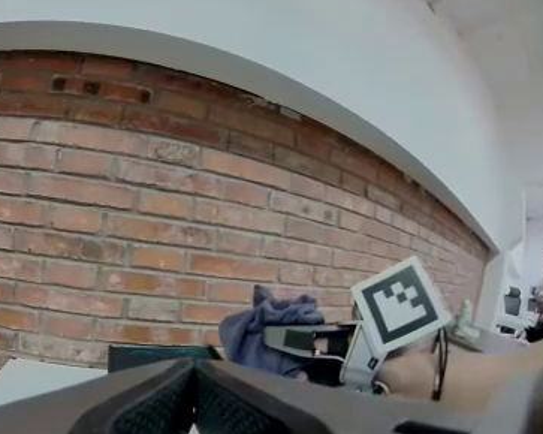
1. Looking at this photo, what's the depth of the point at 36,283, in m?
0.278 meters
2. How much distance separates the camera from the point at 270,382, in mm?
78 millimeters
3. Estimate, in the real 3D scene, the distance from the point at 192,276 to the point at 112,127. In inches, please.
14.6 inches
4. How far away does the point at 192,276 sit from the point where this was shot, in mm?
465 millimeters
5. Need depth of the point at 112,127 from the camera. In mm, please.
384 millimeters
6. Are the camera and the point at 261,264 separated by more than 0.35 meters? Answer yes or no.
yes
